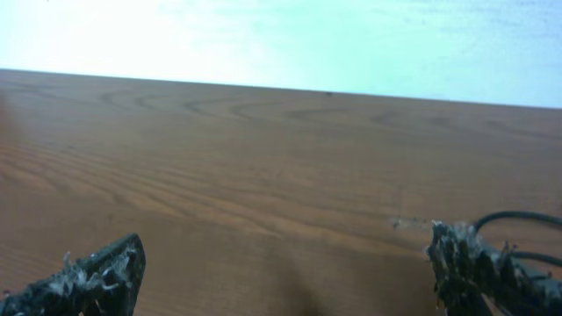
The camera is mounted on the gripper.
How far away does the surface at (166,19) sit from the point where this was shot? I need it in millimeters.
About 548 millimeters.

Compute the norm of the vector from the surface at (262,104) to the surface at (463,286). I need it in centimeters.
About 45.8 centimeters.

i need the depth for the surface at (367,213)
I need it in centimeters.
About 29.5 centimeters.

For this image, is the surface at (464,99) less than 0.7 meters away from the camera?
Yes.

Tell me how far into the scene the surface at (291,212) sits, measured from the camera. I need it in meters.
About 0.299 meters.

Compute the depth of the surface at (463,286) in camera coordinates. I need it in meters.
About 0.080 meters.

